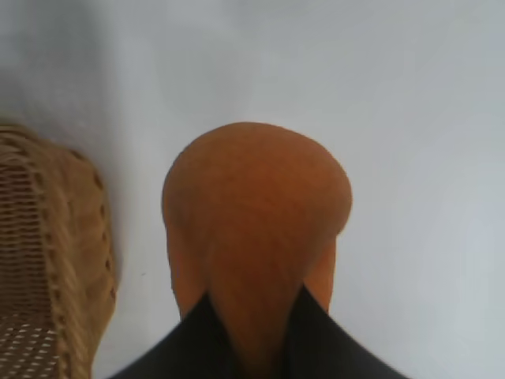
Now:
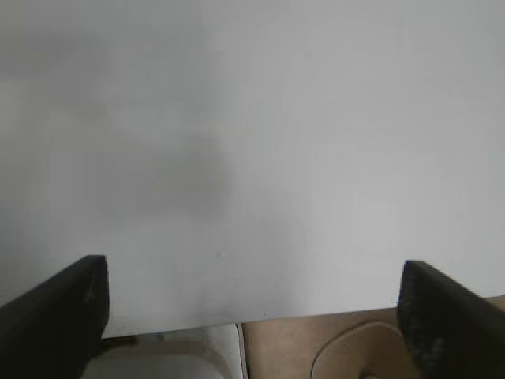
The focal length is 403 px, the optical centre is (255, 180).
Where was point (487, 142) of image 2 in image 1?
out of view
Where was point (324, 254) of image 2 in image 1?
out of view
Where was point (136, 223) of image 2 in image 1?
out of view
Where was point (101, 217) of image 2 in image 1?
out of view
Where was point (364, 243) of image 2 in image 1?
out of view
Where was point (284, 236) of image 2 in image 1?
out of view
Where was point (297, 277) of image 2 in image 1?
out of view
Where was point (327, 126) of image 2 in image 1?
out of view
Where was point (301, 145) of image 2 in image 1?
out of view
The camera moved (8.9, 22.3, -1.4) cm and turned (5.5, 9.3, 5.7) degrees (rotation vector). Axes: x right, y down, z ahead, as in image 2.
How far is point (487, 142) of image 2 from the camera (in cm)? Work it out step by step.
Match in image 1: out of view, so can't triangulate
Depth ≈ 31.4 cm
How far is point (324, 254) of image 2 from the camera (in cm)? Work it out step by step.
Match in image 1: out of view, so can't triangulate
Depth ≈ 31.4 cm
